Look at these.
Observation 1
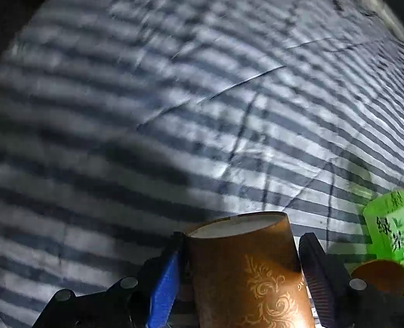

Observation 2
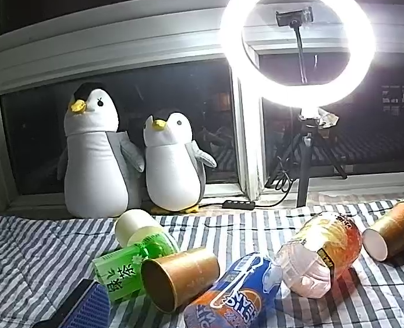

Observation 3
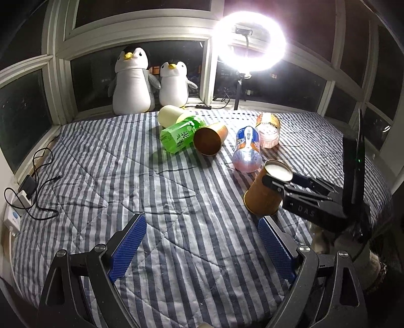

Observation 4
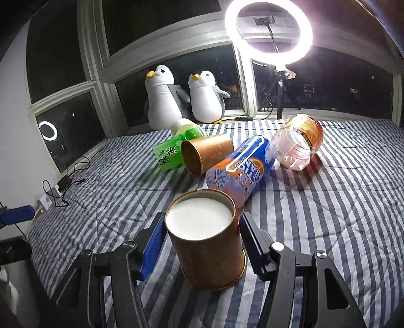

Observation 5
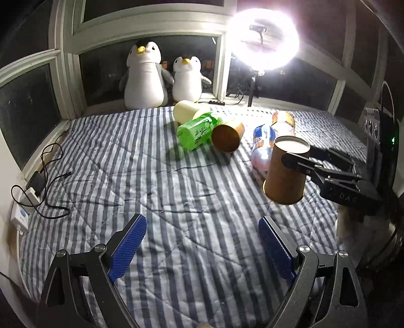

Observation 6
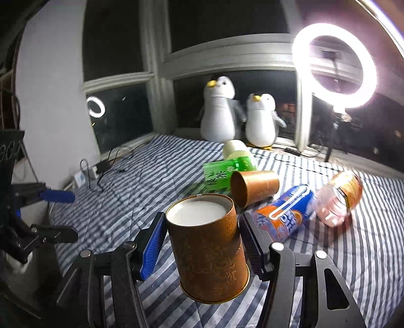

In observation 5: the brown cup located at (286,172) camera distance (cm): 19.0
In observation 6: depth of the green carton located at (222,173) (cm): 33.3
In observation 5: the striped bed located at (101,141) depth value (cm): 38.5
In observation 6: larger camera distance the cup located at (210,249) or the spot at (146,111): spot at (146,111)
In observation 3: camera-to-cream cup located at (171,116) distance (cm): 41.9
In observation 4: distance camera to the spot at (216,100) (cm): 53.2
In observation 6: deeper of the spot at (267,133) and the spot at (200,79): spot at (200,79)
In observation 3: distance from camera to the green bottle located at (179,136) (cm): 35.7
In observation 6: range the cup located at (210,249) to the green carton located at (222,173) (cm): 24.9
